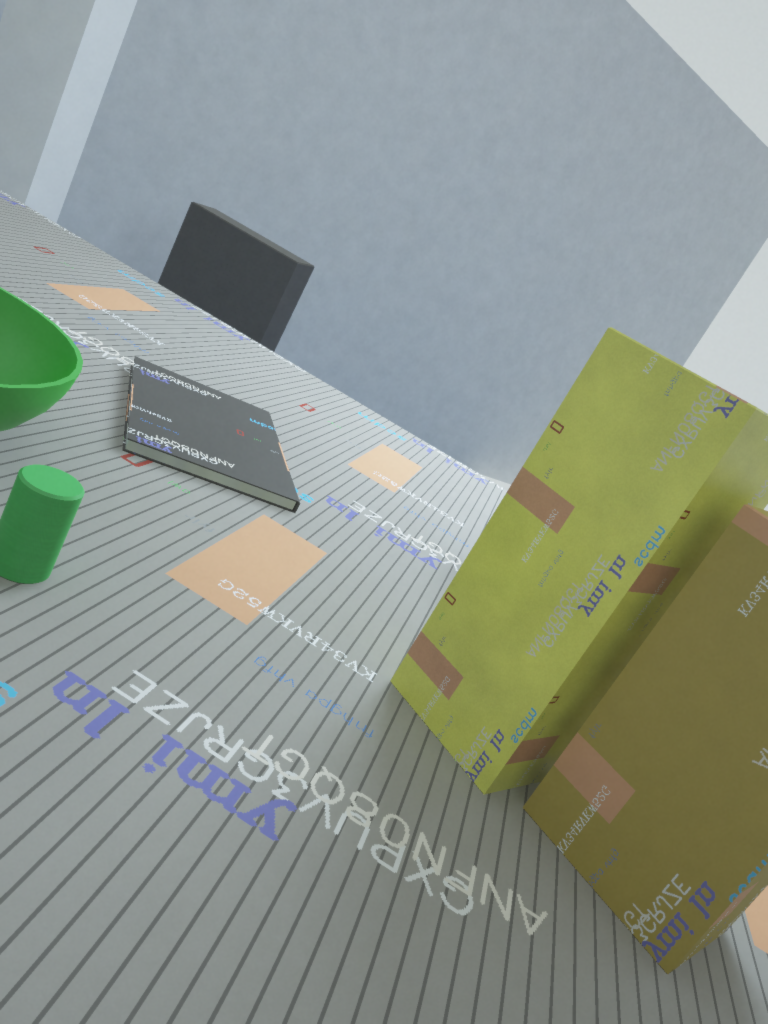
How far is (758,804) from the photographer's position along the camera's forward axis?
11.88 inches

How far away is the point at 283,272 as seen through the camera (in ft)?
8.359

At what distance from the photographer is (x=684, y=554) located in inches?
13.38

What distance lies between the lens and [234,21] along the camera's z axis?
316.1 cm

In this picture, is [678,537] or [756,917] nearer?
[678,537]

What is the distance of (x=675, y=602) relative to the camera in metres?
0.332

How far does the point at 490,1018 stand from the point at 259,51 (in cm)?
366.9

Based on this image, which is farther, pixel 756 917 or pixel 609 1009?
pixel 756 917

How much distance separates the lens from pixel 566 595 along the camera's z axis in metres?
0.347

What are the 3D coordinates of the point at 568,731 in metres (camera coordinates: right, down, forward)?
(0.088, 0.104, 0.380)

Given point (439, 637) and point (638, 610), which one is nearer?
point (638, 610)

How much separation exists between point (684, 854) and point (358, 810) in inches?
5.16

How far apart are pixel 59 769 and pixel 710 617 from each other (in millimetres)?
248

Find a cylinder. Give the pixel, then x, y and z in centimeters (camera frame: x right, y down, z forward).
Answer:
(37, 522), at (-13.9, 0.4, 32.0)

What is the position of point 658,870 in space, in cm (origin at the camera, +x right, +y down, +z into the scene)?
(11.1, 14.5, 32.4)

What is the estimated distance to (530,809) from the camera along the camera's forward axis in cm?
36.7

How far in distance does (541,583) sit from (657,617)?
57 millimetres

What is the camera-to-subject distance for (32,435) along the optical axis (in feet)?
1.491
